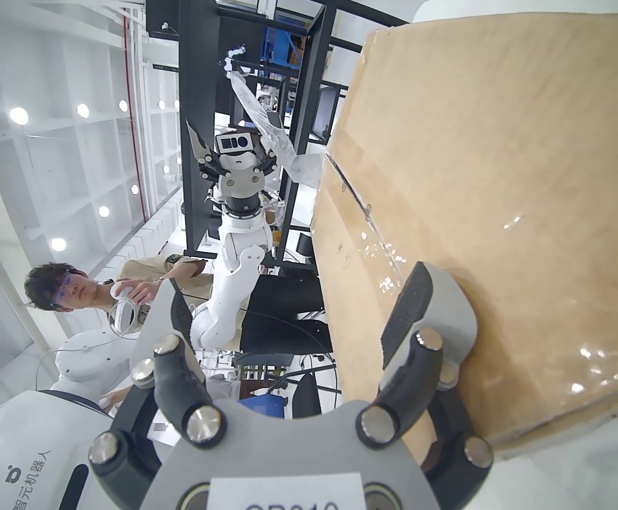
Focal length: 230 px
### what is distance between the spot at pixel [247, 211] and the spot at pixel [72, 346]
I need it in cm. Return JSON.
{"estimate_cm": 44.1}

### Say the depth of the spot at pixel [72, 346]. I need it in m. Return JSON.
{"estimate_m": 0.434}

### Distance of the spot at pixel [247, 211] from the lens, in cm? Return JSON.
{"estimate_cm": 40.4}

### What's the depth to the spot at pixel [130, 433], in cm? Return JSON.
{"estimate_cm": 6.1}

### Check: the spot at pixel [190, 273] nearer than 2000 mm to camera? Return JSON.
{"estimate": true}

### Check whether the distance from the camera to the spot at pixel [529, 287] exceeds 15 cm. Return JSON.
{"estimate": false}

